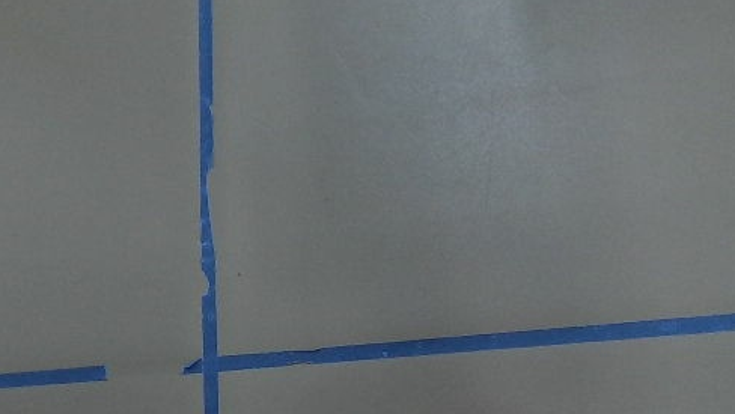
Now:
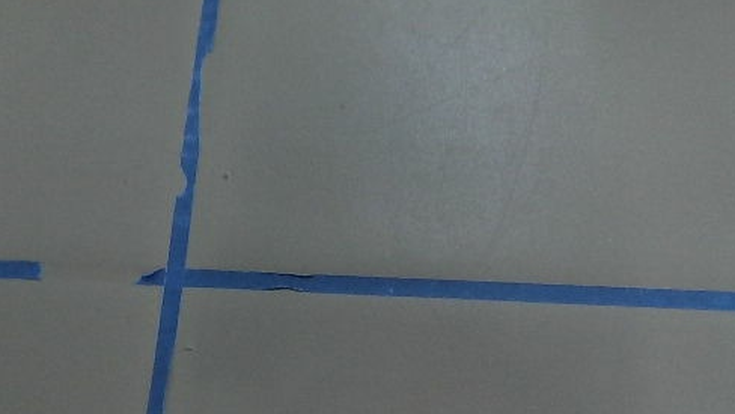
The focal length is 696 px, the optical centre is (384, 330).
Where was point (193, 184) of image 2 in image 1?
[214, 284]
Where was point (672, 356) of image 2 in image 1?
[628, 381]
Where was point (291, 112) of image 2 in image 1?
[285, 210]
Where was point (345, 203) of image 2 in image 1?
[339, 284]
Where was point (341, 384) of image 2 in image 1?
out of view
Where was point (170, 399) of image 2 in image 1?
out of view
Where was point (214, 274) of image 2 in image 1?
[241, 358]
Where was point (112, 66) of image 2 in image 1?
[135, 192]
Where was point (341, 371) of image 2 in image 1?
out of view
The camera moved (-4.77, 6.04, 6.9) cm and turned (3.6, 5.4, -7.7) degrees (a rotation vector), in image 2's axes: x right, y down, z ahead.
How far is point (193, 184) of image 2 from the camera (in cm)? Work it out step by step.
Same point in image 1: (214, 284)
Lens distortion: small
Corrected for the turn = (214, 284) rotated by (-3.6, -5.4, 7.7) degrees = (149, 300)
Shift in y = 300 - 184 = 116 px
Pixels from centre = 300 - 330 = -30 px
Depth = (focal length × move down - pixels from centre × move ahead) / shift = (696 × 6.04 - (-30) × 6.9) / 116 = (4203.84 - (-207)) / 116 = 4410.84 / 116 = 38.0 cm
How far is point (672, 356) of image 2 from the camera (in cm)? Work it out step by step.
Same point in image 1: (628, 381)
Lens distortion: small
Corrected for the turn = (628, 381) rotated by (-3.6, -5.4, 7.7) degrees = (547, 450)
Shift in x = 547 - 672 = -125 px
Pixels from centre = 547 - 384 = 163 px
Depth = (focal length × move right - pixels from centre × move ahead) / shift = (696 × (-4.77) - 163 × 6.9) / (-125) = (-3319.92 - 1124.7) / (-125) = -4444.62 / (-125) = 35.6 cm
